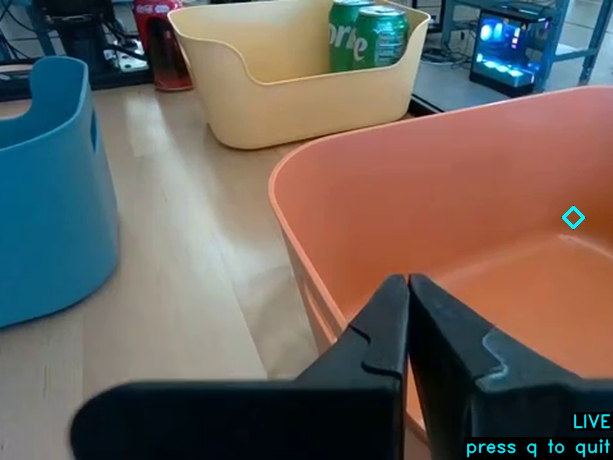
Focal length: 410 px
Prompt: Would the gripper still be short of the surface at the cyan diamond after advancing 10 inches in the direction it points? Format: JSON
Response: {"answer": false}

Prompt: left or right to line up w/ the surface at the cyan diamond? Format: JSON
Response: {"answer": "right"}

